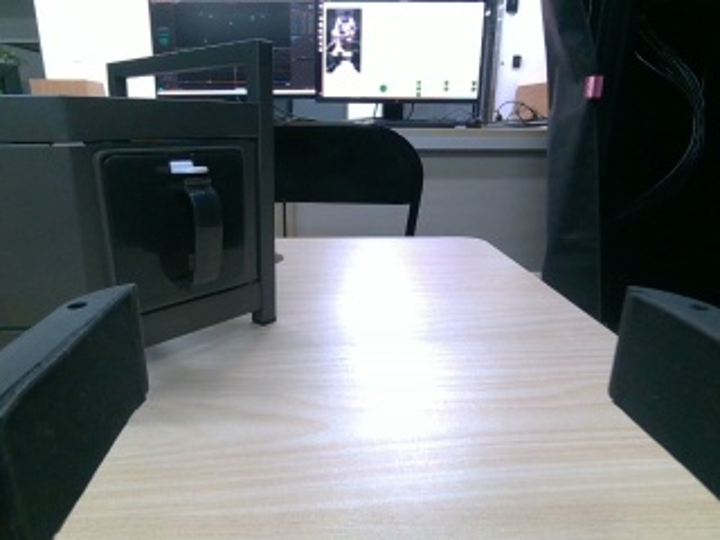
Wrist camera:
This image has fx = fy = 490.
Question: How much extra depth does point <525, 318> have over point <520, 462>, in inches? Leave out the unit.
Answer: 5.3

Question: How distant is point <367, 415> from point <334, 419>, in inches? Leave out the unit.
Answer: 0.6

Question: Could you estimate how far point <448, 183> is from the camera, in inches? Leave out the unit.
Answer: 64.1

Question: what depth is point <367, 415> at
In inches, please. Leave out the unit.
Answer: 7.9

Question: Say how far point <525, 318> is from point <448, 183>. In inches, please. Leave out the unit.
Answer: 53.8

Question: Can you tell how far point <385, 313> is from the camera, in inches? Leave out the unit.
Answer: 12.3

Question: Of point <601, 145> and point <334, 419>, which is a longer way from the camera?
Answer: point <601, 145>

Question: Estimate the real-world distance between point <601, 145> and point <385, 313>. In inches, please. Leave out the unit.
Answer: 47.1

